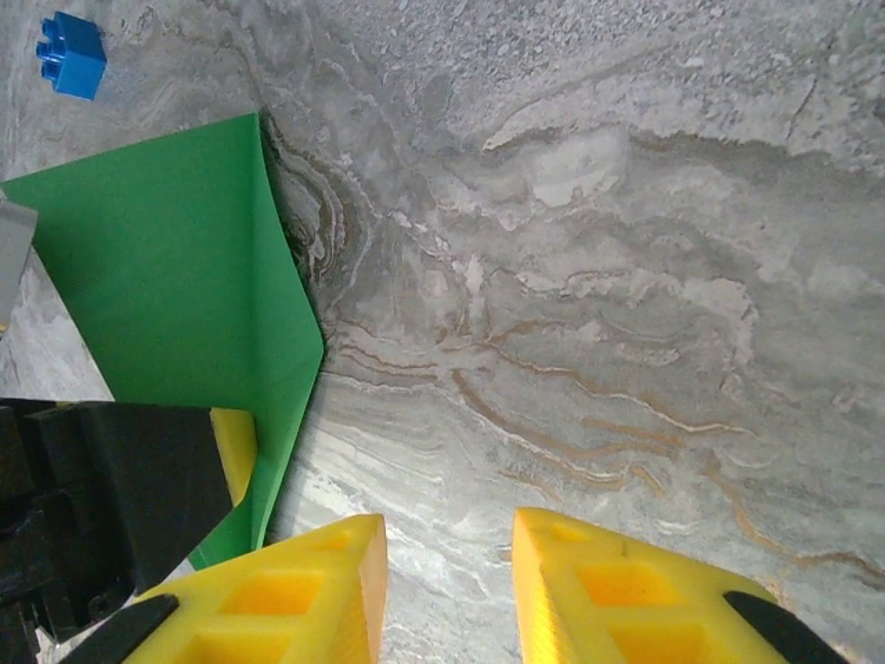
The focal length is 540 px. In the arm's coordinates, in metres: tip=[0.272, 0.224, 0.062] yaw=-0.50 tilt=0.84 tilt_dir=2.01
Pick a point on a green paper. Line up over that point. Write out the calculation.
Green paper: pixel (161, 245)
Where the gripper would land: (579, 482)
Offset right in the picture ≈ -0.149 m
Offset up in the picture ≈ 0.071 m
Picture right, in the arm's axes = (cos(yaw), sin(yaw)) = (cos(-0.50), sin(-0.50)) = (0.878, -0.479)
Picture up, in the arm's axes = (-sin(yaw), cos(yaw)) = (0.479, 0.878)
Move = offset right × picture right + offset up × picture up = -0.149 × (0.878, -0.479) + 0.071 × (0.479, 0.878) = (-0.097, 0.134) m
Target = tip + move = (0.272, 0.224) + (-0.097, 0.134) = (0.175, 0.358) m
Distance to move = √((-0.097)² + 0.134²) = 0.165 m
Lined up to begin with (within 0.02 m)? 0.165 ≥ 0.02, so no
